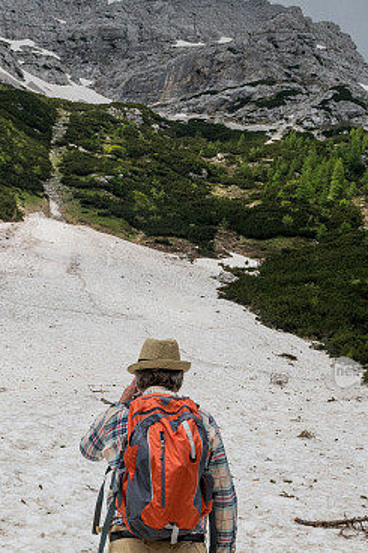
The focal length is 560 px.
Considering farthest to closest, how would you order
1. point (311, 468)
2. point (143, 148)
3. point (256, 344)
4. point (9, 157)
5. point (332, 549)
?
point (143, 148)
point (9, 157)
point (256, 344)
point (311, 468)
point (332, 549)

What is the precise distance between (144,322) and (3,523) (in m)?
18.2

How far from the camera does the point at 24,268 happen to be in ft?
90.7

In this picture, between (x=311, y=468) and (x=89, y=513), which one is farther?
(x=311, y=468)

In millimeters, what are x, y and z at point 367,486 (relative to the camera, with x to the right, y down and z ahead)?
(3148, 3603, 9224)

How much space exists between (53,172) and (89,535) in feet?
159

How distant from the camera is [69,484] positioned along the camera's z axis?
25.8ft

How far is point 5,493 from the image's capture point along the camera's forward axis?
7147 mm

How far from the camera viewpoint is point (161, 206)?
4689 cm

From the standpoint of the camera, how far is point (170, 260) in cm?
3473

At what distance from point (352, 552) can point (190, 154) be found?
6914 centimetres

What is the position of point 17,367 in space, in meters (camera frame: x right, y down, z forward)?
(-4.92, 2.71, 16.16)

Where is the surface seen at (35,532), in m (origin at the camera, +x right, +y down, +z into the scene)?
(-1.79, 3.07, 6.27)

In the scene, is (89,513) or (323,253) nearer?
(89,513)

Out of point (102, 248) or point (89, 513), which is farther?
point (102, 248)

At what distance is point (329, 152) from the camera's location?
243 ft

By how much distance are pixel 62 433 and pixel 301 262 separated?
89.8 feet

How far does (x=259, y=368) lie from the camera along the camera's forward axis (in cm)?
1996

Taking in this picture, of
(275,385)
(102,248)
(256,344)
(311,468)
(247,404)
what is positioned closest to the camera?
(311,468)

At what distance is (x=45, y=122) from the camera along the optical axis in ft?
239

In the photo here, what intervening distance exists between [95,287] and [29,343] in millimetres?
9232

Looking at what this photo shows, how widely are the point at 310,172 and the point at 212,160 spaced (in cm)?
1903

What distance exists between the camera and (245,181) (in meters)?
61.5
